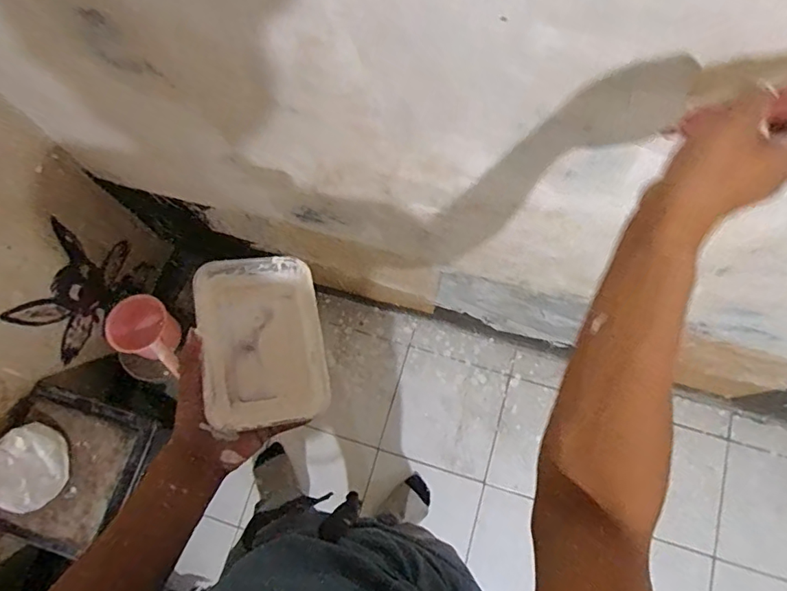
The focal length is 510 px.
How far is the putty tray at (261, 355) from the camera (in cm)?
51.6
